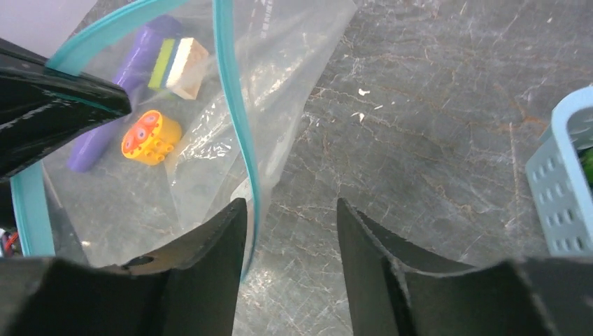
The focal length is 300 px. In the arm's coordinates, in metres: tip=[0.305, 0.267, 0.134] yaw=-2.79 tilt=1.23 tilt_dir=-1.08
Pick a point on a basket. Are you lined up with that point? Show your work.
Basket: at (561, 192)
Where the gripper would land, going straight down: (344, 230)
Offset right in the picture ≈ 0.134 m
Offset up in the picture ≈ 0.009 m
Picture right, in the arm's axes = (cos(yaw), sin(yaw)) = (cos(-2.79), sin(-2.79)) = (-0.939, -0.344)
Picture up, in the arm's axes = (-sin(yaw), cos(yaw)) = (0.344, -0.939)
Move = offset right × picture right + offset up × picture up = 0.134 × (-0.939, -0.344) + 0.009 × (0.344, -0.939) = (-0.123, -0.055) m
New position = tip + move = (0.305, 0.267) + (-0.123, -0.055) = (0.182, 0.212) m
Distance to move = √((-0.123)² + (-0.055)²) = 0.135 m
Lined up (within 0.02 m)? 0.135 ≥ 0.02, so no
